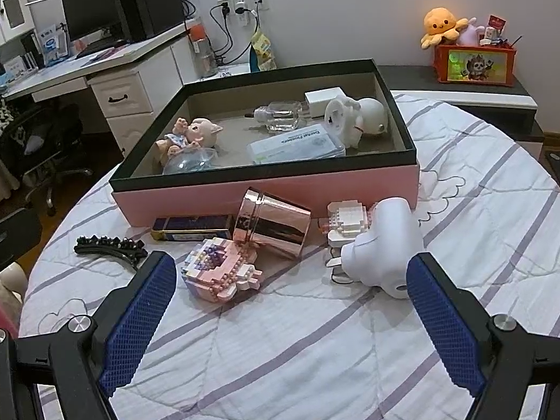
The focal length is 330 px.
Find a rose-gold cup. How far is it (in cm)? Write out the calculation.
Location: (267, 221)
Edges: (238, 213), (306, 235)
Apparent span = sqrt((306 - 238)^2 + (235 - 213)^2) = 71 px
Actual span ≈ 5.2 cm
Depth = focal length * actual span / apparent span = 330 * 5.2 / 71 = 24.2 cm
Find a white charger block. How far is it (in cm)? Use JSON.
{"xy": [317, 98], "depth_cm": 41.8}
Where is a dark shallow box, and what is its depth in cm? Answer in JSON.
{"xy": [382, 168], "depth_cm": 25.0}
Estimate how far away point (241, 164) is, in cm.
36.4
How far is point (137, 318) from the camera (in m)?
0.08
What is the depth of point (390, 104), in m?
0.33
